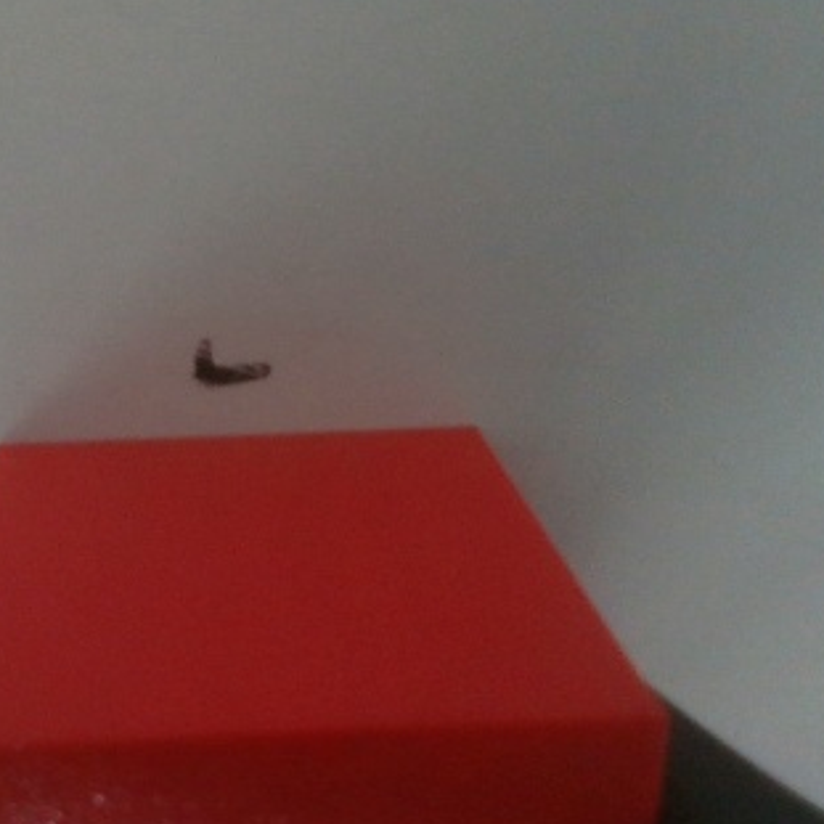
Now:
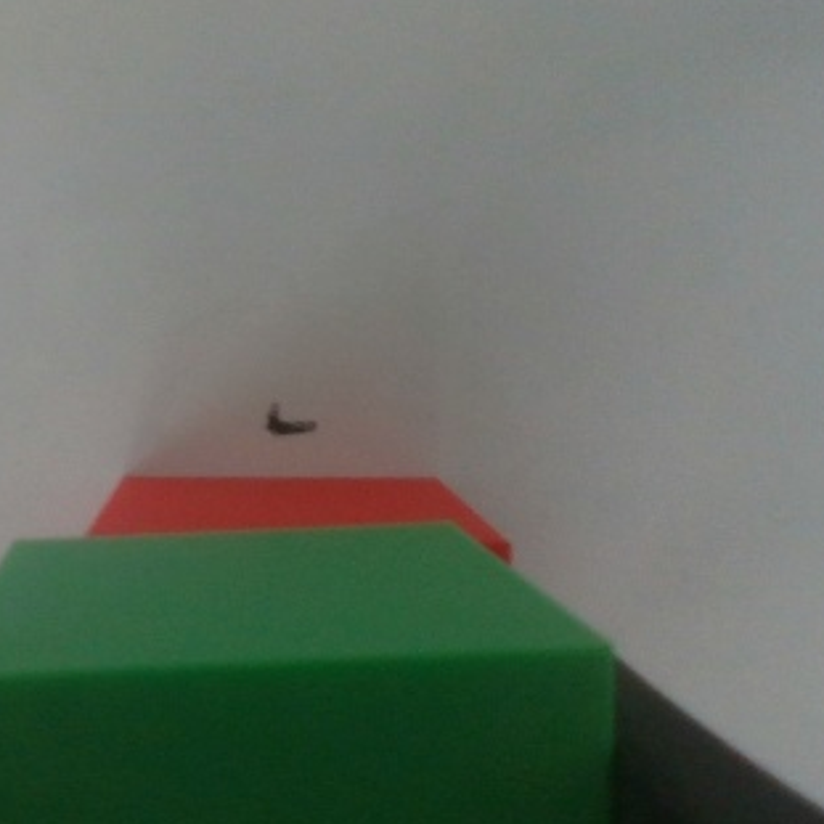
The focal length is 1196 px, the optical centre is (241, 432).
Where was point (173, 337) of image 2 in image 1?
[37, 242]
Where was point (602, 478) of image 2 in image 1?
[709, 414]
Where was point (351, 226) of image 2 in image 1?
[318, 39]
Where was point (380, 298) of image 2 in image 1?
[369, 159]
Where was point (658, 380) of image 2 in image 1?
[806, 264]
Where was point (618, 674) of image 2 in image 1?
on the gripper
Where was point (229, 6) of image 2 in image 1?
out of view
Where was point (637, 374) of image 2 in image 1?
[774, 258]
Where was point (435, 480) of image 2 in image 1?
[459, 434]
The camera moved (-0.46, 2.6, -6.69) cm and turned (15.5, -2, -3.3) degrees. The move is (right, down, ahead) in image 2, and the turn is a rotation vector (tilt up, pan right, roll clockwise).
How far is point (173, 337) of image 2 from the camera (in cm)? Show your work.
Same point in image 1: (37, 242)
Lens distortion: small
Without the rotation = (37, 242) rotated by (-15.5, 2, 3.3) degrees = (83, 558)
Shift in y = 558 - 337 = 221 px
Pixels from centre = 558 - 432 = 126 px
Depth = (focal length * move down - pixels from centre * move ahead) / shift = (1196 * 2.6 - 126 * (-6.69)) / 221 = (3109.6 - (-842.94)) / 221 = 3952.54 / 221 = 17.9 cm
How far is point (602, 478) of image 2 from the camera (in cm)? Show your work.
Same point in image 1: (709, 414)
Lens distortion: small
Without the rotation = (709, 414) rotated by (-15.5, 2, 3.3) degrees = (767, 777)
Shift in y = 777 - 478 = 299 px
Pixels from centre = 777 - 432 = 345 px
Depth = (focal length * move down - pixels from centre * move ahead) / shift = (1196 * 2.6 - 345 * (-6.69)) / 299 = (3109.6 - (-2308.05)) / 299 = 5417.65 / 299 = 18.1 cm
